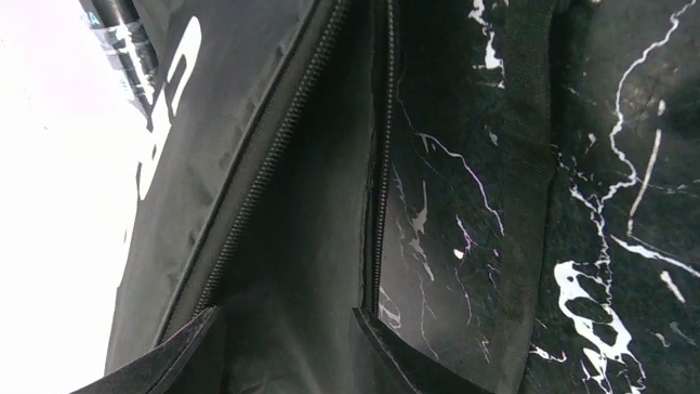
Input: Looking at the gripper, is the zipper located at (324, 47) off to its left or its right?
Output: right
Input: Right or left: which way to slide the gripper toward the dark strap?
Output: right
Input: Ignoring left-right and up-down, how far ahead of the fingers along the gripper's pointing direction is the zipper located at (324, 47) in centimeters?
Output: approx. 5.8 centimeters
Input: Advance the TCP 1 centimeter along its approach direction: would it remain short of the dark strap? (yes/no)
Output: yes
